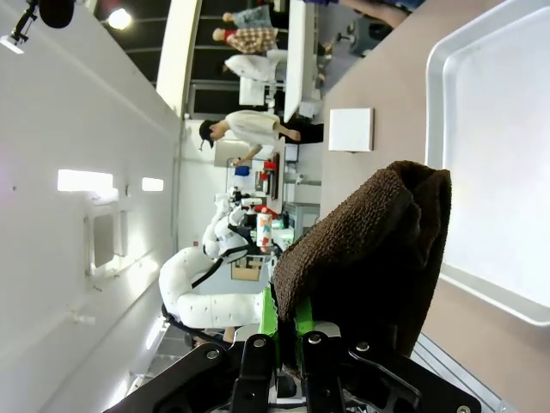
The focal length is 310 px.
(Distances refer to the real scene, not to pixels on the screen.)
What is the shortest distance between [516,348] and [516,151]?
23.0 cm

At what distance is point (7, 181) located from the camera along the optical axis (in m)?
1.417

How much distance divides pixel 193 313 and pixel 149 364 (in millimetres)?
3819

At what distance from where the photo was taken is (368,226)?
11.9 cm

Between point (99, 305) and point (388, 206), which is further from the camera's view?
point (99, 305)

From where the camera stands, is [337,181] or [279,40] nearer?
[337,181]

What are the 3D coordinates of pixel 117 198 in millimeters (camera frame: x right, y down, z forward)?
(-1766, -152, 3215)

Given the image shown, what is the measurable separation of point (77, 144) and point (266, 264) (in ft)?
7.396

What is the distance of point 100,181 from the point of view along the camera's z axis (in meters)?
2.817

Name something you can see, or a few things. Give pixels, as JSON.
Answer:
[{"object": "brown cloth", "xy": [369, 258]}]

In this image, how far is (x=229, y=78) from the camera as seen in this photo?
5.809 meters

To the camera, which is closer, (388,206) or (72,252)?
(388,206)

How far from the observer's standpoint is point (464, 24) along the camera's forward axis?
35.6 centimetres

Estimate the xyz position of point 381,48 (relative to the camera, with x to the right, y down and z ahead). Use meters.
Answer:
(0.258, -0.396, 0.663)

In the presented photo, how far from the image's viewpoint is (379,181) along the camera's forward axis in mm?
126

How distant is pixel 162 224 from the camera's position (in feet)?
16.745

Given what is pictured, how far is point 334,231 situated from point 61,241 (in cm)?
262.1

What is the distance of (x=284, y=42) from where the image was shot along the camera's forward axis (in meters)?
4.065
